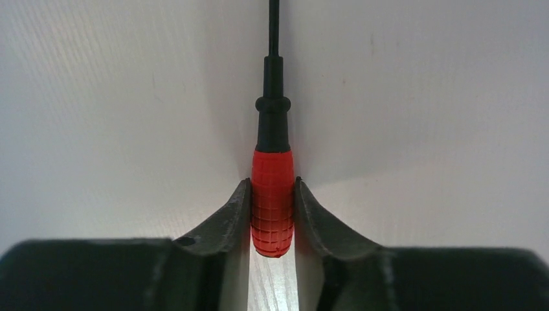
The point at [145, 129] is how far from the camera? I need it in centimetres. 14.3 cm
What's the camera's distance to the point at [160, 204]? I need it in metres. 0.157 m
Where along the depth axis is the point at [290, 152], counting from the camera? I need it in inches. 5.3 in
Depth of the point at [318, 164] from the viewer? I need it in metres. 0.147 m
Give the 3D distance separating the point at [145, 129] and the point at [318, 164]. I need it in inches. 3.6 in
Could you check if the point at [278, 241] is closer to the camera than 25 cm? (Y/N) Y
